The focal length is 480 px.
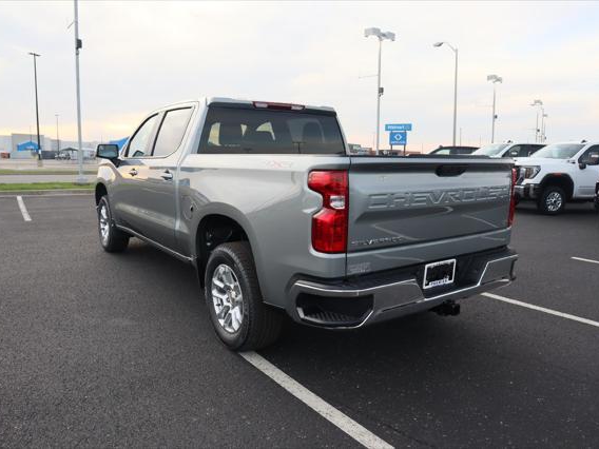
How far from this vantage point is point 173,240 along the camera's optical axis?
4545 mm

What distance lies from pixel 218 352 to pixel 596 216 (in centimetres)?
1237

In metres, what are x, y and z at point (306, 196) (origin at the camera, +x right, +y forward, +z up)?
(0.04, 2.78, 0.16)

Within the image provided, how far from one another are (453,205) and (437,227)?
216 millimetres

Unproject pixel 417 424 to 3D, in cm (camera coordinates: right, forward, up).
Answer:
(66, 272, -113)

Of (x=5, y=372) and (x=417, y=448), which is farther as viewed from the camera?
(x=5, y=372)

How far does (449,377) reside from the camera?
328cm

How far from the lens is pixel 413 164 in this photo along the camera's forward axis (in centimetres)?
297

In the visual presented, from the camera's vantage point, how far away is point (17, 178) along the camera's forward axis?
2119 centimetres

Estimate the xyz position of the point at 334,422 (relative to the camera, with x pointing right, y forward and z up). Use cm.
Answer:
(20, 273, -112)

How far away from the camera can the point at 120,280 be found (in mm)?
5533

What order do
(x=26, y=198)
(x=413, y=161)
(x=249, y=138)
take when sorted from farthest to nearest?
(x=26, y=198), (x=249, y=138), (x=413, y=161)

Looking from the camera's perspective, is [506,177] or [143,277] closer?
[506,177]

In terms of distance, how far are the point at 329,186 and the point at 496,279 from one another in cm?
164

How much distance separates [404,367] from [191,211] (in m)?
2.11

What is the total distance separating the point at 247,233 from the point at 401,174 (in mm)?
1099

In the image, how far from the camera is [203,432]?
8.58 ft

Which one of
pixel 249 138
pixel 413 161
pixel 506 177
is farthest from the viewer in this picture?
pixel 249 138

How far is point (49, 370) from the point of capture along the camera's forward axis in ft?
10.9

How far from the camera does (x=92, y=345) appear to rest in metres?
3.74

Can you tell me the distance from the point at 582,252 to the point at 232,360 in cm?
652

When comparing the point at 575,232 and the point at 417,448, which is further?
the point at 575,232

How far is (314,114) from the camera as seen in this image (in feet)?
16.2
